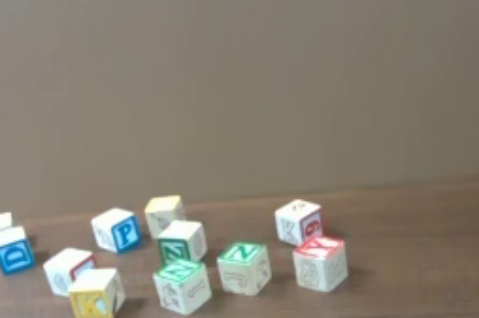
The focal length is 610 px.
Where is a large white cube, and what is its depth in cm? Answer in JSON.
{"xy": [181, 281], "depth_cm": 45.7}
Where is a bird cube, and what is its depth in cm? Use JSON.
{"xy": [319, 256], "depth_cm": 45.9}
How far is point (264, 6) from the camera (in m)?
0.570
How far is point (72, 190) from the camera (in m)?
0.672
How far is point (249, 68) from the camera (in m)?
0.597
